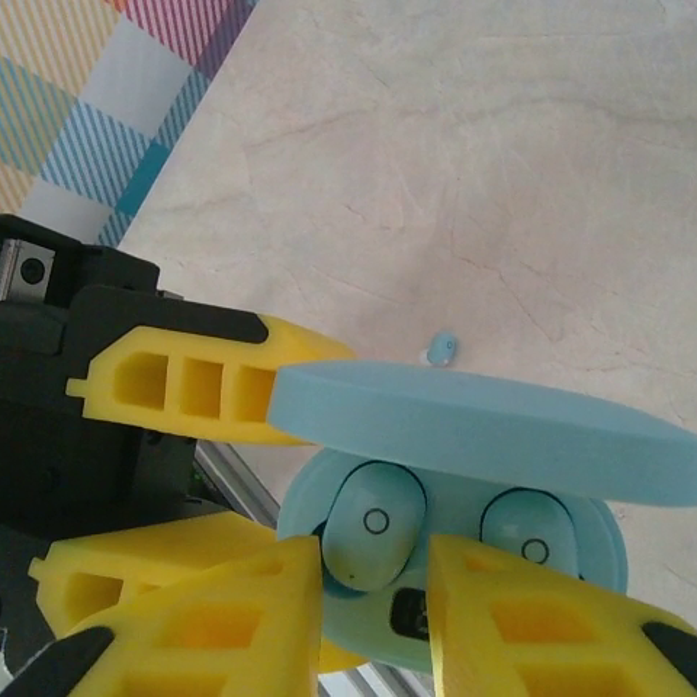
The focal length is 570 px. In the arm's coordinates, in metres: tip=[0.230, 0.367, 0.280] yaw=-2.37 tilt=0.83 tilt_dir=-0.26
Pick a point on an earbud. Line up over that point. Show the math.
Earbud: pixel (378, 508)
Where the gripper would land: (372, 565)
Offset right in the image ≈ 0.003 m
Offset up in the image ≈ 0.010 m
Image right, in the arm's axes = (cos(yaw), sin(yaw)) = (cos(-2.37), sin(-2.37)) = (-0.717, -0.697)
Image up, in the arm's axes = (-sin(yaw), cos(yaw)) = (0.697, -0.717)
Move = offset right × image right + offset up × image up = 0.003 × (-0.717, -0.697) + 0.010 × (0.697, -0.717) = (0.005, -0.009) m
Goal = tip + move = (0.230, 0.367) + (0.005, -0.009) = (0.235, 0.358) m
Length of the move = √(0.005² + (-0.009)²) = 0.010 m
Lined up before the move (within 0.02 m)? 0.010 < 0.02, so yes
